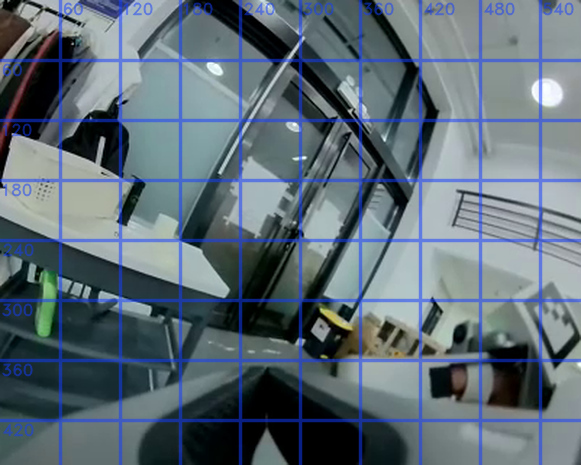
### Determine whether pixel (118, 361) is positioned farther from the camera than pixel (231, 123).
no

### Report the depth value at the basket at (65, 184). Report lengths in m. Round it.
0.4

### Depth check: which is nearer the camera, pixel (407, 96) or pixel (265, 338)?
pixel (265, 338)

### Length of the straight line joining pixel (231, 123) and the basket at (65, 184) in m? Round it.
1.5

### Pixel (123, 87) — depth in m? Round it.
0.8

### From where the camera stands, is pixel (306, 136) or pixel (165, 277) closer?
pixel (165, 277)

